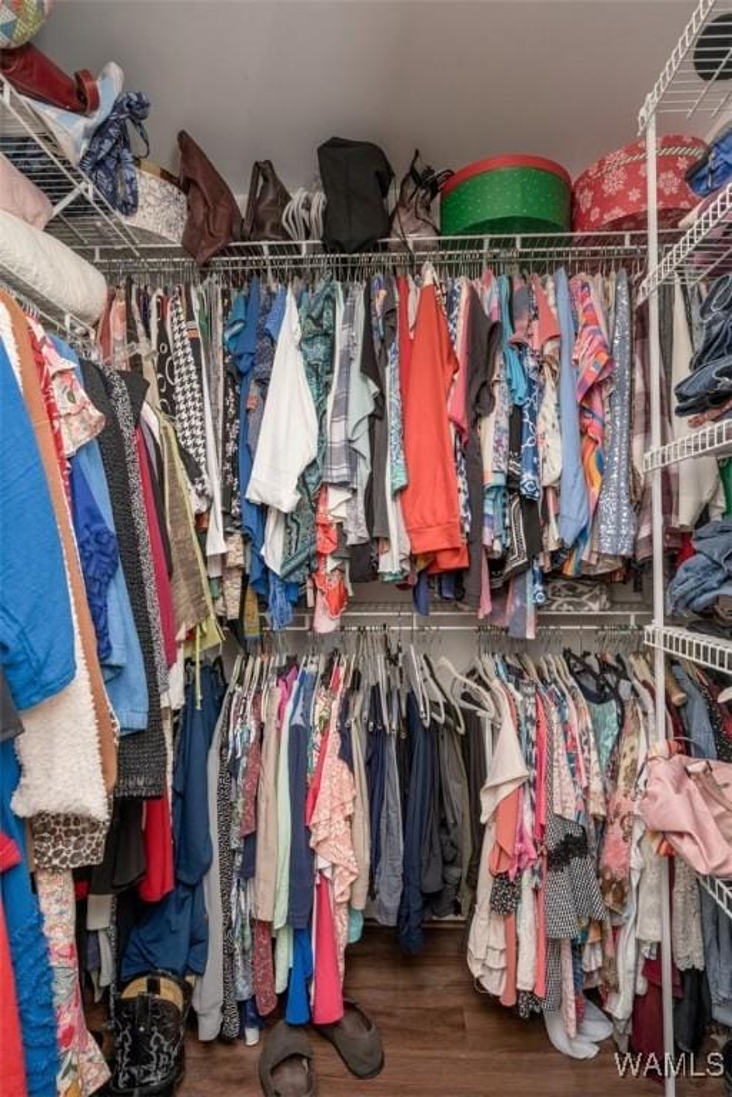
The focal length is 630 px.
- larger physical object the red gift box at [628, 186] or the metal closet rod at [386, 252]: The metal closet rod.
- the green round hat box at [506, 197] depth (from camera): 5.8 feet.
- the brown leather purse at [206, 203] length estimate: 1.2 feet.
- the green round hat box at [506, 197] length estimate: 1.2 feet.
